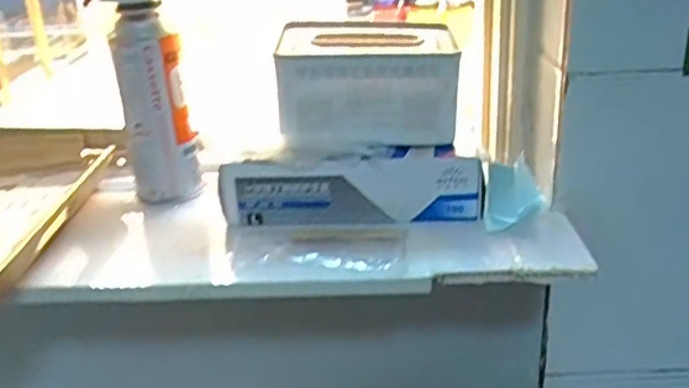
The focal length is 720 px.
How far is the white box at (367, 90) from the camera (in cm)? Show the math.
Edge pixels: (276, 80), (458, 83)
True size ≈ 16.0 cm
Size in the image = √((458 − 276)² + (83 − 80)²) = 182 px
Depth = focal length × true size ÷ size in the image = 720 × 16.0 ÷ 182 = 63.3 cm
